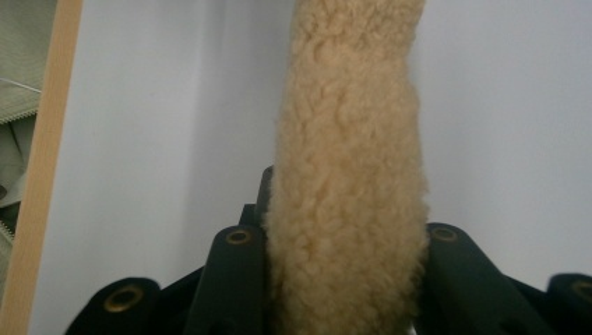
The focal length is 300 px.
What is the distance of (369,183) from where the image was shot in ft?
0.223

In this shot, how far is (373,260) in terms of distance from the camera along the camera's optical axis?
0.215 feet

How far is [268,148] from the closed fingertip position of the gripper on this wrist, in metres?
0.110

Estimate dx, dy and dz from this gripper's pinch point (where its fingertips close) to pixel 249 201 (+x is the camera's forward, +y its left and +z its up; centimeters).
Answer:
(10.0, 4.1, -1.8)

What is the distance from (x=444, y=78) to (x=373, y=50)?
183mm

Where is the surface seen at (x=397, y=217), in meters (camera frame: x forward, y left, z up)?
(0.068, -0.023, -0.011)

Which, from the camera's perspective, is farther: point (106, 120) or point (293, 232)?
point (106, 120)

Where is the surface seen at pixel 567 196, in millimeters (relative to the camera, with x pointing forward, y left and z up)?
(220, -199, -21)

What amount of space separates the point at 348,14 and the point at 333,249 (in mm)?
55

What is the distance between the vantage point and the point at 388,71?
74 mm

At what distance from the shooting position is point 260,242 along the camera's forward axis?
0.242 ft

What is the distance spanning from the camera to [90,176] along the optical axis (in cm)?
21.1

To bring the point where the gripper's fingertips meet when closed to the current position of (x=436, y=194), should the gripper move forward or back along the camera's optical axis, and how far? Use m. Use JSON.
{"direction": "forward", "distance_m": 0.105}

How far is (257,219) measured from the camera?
0.086 metres

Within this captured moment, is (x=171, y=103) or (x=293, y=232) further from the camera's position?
(x=171, y=103)

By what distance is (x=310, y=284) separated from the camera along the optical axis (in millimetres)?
64

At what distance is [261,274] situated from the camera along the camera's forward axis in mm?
63

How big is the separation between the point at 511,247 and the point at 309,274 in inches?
8.48

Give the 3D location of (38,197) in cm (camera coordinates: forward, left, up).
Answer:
(20.9, 17.9, -2.1)

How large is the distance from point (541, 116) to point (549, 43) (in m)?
0.059

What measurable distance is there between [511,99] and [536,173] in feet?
0.190

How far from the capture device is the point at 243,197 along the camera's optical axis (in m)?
0.212

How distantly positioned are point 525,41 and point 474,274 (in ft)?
0.830

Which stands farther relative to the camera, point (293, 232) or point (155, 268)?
point (155, 268)

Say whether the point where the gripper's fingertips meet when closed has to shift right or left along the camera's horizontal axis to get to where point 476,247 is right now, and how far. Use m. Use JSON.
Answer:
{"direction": "right", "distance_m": 0.034}
